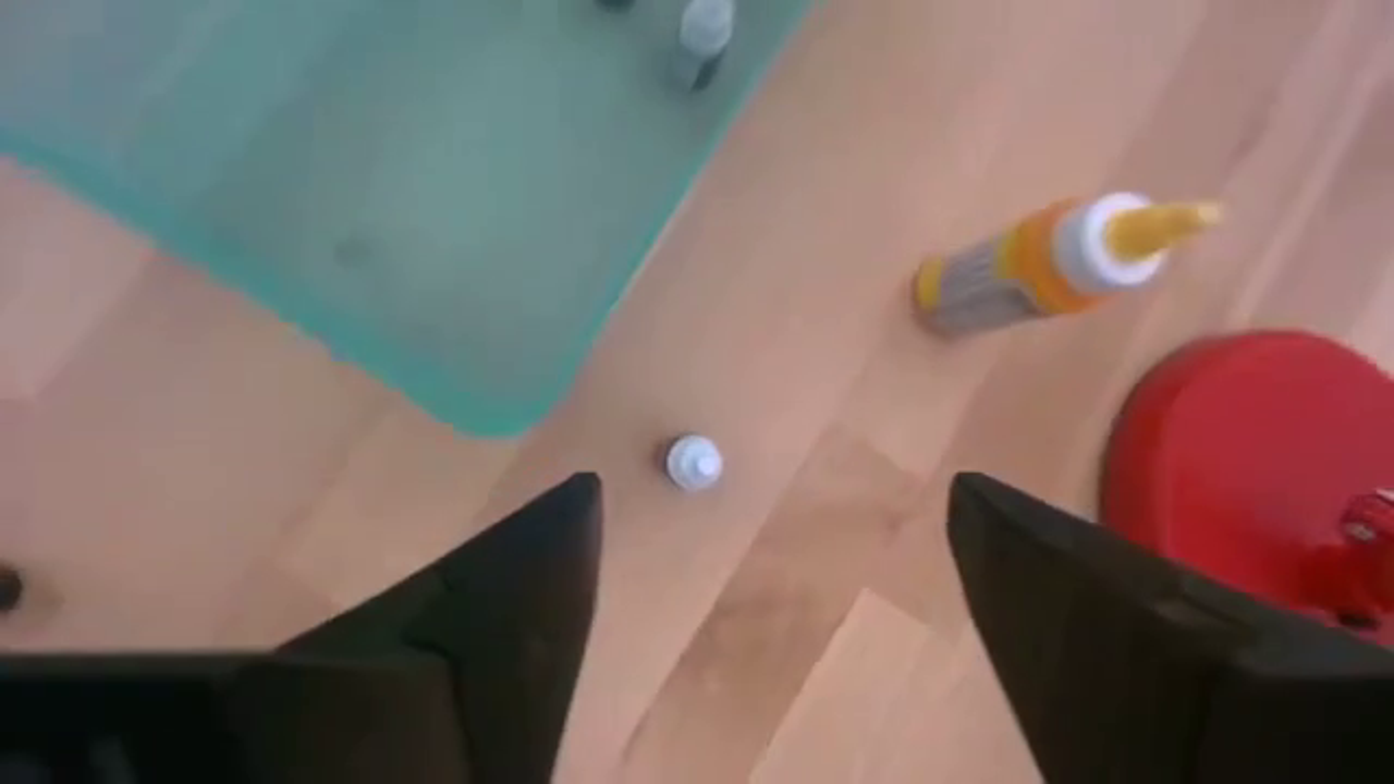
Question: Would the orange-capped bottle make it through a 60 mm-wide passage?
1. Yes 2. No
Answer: 1.

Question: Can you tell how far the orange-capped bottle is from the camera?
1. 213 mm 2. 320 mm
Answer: 1.

